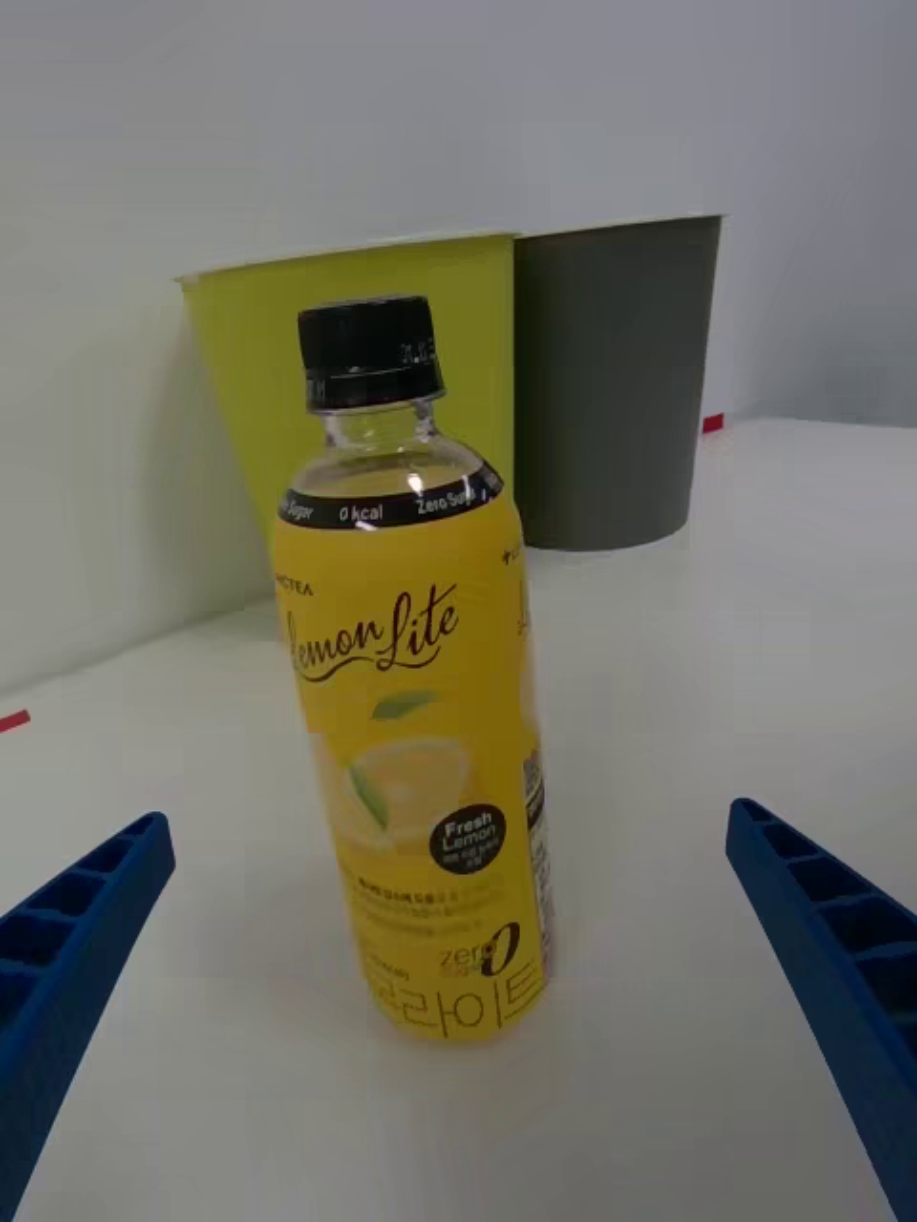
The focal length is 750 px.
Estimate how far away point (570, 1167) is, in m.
0.187
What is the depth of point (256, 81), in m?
0.477
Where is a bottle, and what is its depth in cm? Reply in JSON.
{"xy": [402, 600], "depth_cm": 16.3}
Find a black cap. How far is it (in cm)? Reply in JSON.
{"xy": [377, 350], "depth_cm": 15.7}
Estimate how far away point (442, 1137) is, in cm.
19.9
